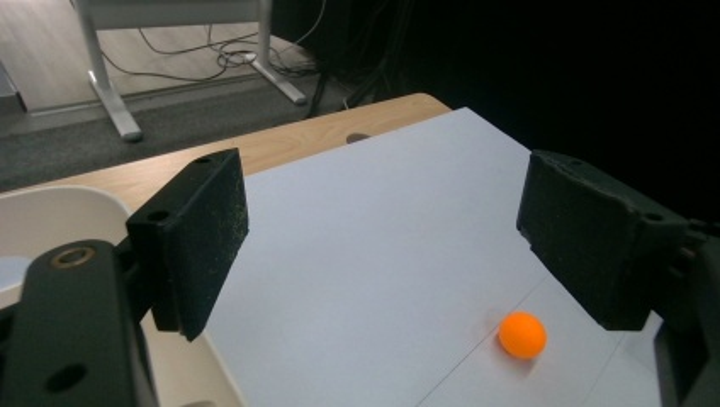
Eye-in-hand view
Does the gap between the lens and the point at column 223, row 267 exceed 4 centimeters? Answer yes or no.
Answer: yes
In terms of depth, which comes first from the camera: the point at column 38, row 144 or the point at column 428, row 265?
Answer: the point at column 428, row 265
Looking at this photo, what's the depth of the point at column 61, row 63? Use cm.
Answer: 171 centimeters
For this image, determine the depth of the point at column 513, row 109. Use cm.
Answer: 138 centimeters
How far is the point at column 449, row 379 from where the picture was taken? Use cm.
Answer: 31 centimeters
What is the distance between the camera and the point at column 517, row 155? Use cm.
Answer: 62 centimeters
